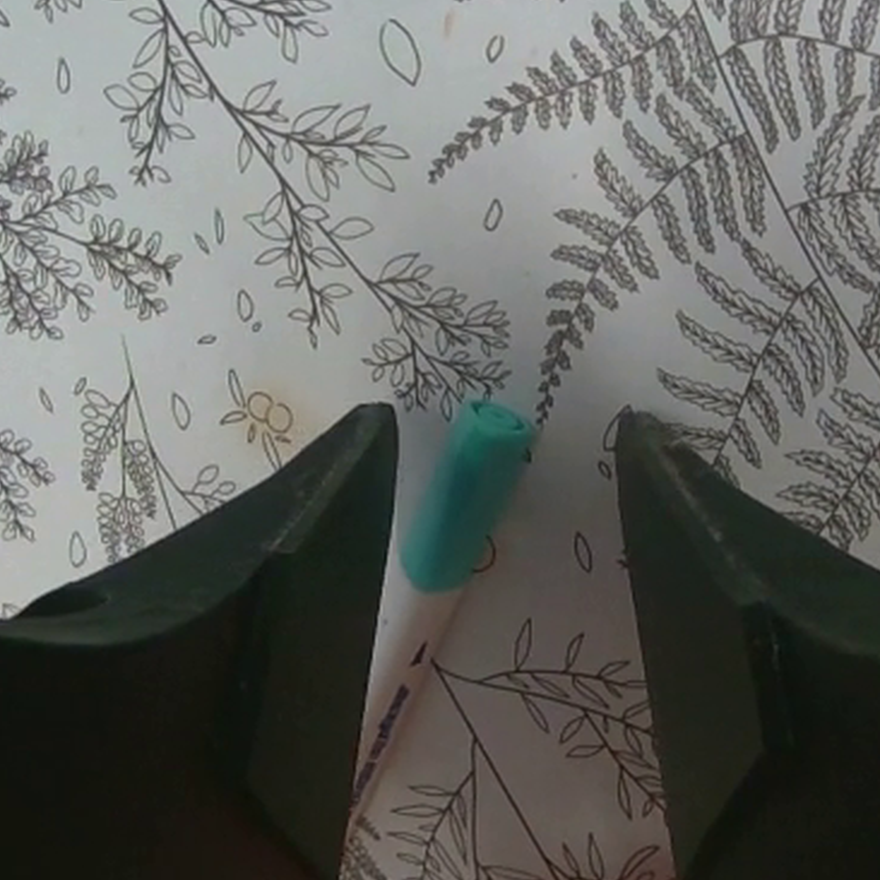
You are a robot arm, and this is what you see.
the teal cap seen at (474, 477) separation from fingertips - 10 millimetres
